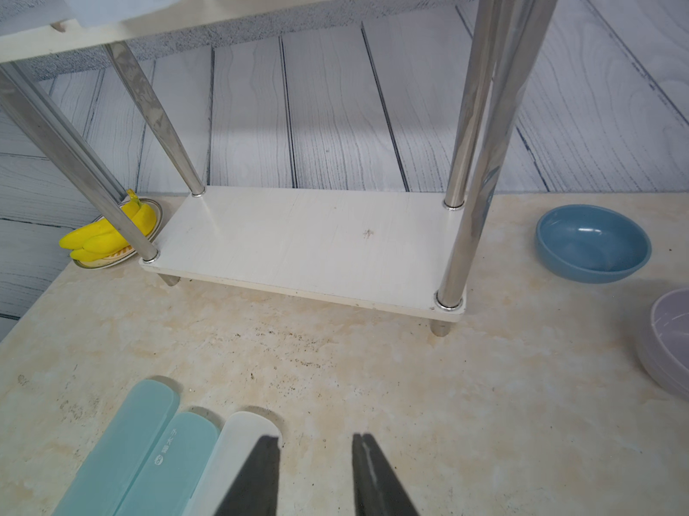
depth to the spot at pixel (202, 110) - 569 mm
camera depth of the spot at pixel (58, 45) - 192 mm
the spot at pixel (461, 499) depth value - 282 mm
